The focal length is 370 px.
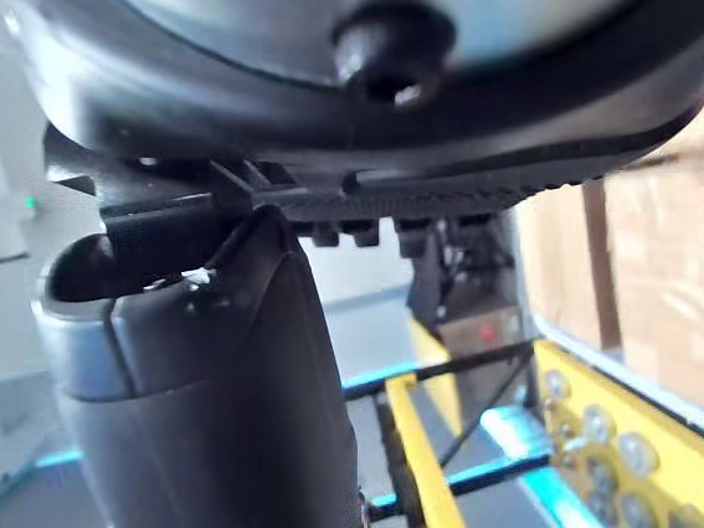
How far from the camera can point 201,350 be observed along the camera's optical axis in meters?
0.052

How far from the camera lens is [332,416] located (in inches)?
3.02

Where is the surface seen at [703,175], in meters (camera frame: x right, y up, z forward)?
(0.253, 0.063, 0.272)

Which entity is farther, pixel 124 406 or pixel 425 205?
pixel 425 205

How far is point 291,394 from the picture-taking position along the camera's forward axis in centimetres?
6.4

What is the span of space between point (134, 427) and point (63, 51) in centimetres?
5.1

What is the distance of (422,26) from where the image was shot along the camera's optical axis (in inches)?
1.80

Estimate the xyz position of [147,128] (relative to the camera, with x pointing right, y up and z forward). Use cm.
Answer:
(-3.0, 2.0, 5.5)

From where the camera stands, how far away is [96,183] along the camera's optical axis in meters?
0.063

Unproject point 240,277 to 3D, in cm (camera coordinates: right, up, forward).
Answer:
(-1.7, -0.2, 5.8)

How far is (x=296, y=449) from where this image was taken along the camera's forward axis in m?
0.064

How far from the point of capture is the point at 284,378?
63mm

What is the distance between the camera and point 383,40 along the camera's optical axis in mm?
45

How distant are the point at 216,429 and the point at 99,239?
41 millimetres

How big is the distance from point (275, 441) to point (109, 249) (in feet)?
0.146

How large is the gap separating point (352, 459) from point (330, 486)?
13 mm

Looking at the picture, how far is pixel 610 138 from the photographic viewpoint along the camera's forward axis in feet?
0.205

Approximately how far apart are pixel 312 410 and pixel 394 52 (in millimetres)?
59

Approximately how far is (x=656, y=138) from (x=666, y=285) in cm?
34.3
